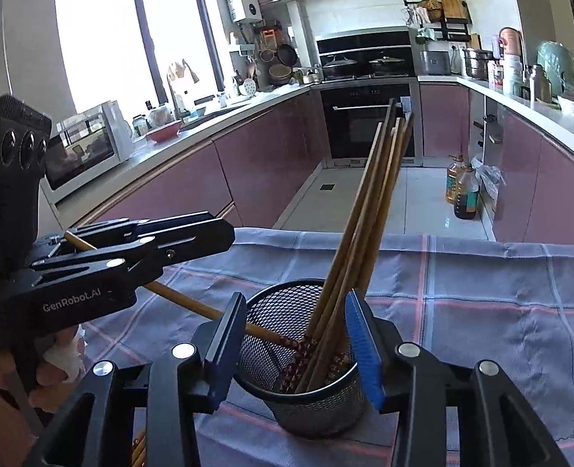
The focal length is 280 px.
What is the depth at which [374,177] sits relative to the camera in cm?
14.4

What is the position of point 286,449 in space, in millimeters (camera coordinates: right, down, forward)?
(-2, 167, 168)

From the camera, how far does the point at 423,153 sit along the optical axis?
211.7 cm

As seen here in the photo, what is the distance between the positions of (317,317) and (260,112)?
156.7cm

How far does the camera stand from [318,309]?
169 mm

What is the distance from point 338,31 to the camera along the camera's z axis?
2194 mm

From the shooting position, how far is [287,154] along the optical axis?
1.90m

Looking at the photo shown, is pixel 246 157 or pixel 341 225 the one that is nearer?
pixel 246 157

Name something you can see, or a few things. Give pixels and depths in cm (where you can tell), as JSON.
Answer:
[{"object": "purple checked cloth", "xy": [497, 316], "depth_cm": 20.4}, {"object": "black mesh holder", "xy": [293, 388]}]

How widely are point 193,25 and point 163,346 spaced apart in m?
2.46

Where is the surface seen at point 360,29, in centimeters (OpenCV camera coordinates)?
(68.5, -192.3, 204.3)

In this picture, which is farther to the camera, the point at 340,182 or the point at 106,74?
the point at 340,182

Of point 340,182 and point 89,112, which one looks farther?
point 340,182

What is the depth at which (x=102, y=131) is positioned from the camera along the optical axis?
2.588ft

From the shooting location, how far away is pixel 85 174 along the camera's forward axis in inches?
30.66

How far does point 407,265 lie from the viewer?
0.29m

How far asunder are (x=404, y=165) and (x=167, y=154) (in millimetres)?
2011

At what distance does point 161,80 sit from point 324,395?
2047 millimetres
